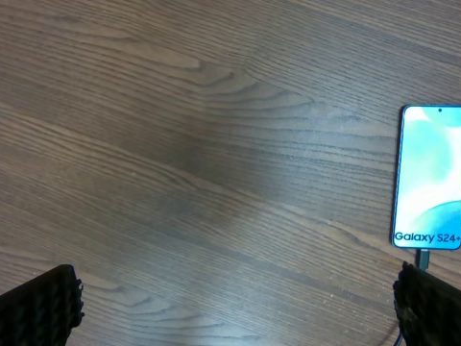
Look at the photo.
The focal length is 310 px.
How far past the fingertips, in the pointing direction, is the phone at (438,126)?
Approximately 24.7 cm.
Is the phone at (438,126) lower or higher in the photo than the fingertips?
Higher.
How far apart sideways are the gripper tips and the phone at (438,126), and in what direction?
Right 22.2 cm.
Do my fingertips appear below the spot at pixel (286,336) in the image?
No.
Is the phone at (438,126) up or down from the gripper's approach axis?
Down.
